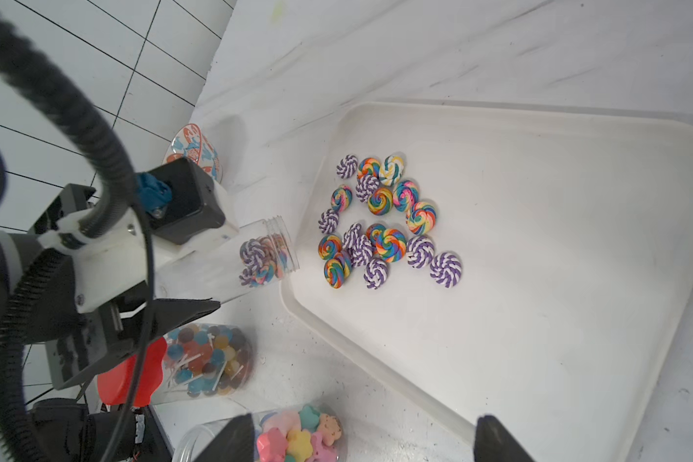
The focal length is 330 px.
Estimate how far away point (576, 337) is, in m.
0.207
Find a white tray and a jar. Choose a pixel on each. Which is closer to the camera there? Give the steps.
White tray: pixel (579, 204), depth ≈ 22.1 cm
Jar: pixel (207, 357), depth ≈ 33.8 cm
Compare the depths: 22.1 < 33.8
Answer: white tray
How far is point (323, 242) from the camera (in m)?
0.344
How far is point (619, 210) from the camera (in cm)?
20.7
